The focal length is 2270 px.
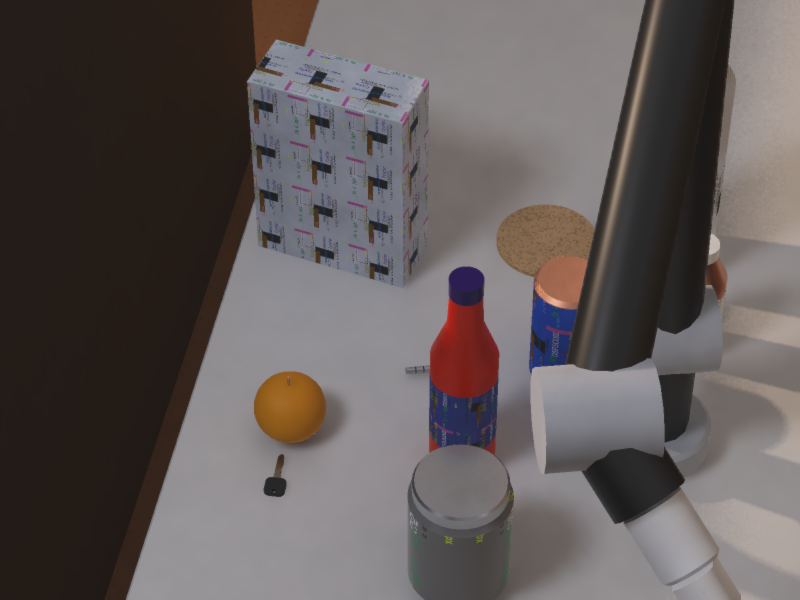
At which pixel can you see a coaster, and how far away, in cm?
(543, 236), 224.6 cm

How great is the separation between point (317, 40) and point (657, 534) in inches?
41.12

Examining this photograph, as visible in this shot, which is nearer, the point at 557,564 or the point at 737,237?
the point at 557,564

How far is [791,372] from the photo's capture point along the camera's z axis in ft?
6.973

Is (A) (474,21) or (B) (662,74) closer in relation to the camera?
(B) (662,74)

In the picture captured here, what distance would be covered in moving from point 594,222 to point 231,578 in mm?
555

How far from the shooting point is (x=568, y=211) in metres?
2.270

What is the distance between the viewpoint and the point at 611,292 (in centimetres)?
157.3

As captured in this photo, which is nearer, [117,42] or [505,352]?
[505,352]

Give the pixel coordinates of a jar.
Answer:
(459, 525)

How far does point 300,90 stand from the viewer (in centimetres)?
207.7

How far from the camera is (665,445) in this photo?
2019 millimetres

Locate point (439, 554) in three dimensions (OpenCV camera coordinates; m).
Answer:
(0.033, 0.211, 1.880)

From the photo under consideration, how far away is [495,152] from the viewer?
2336mm

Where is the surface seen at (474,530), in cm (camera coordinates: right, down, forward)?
(6.1, 18.9, 185.9)

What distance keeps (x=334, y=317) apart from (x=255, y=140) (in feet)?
0.612

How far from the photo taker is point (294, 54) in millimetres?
2112

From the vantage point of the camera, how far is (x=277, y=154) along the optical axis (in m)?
2.139

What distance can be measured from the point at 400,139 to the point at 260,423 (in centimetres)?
28.7
